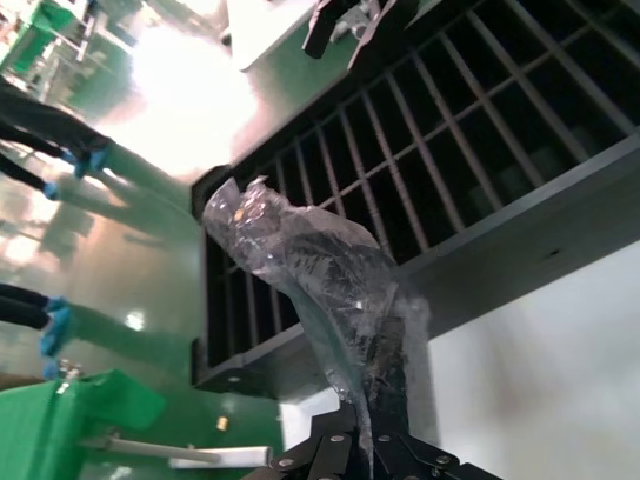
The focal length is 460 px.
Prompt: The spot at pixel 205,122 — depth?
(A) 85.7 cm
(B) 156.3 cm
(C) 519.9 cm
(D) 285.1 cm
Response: (D)

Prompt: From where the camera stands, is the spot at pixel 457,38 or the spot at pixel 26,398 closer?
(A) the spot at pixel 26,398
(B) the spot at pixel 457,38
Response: (B)

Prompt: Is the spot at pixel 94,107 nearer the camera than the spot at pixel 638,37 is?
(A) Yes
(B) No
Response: (B)

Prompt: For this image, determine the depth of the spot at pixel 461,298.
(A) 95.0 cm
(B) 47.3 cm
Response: (B)

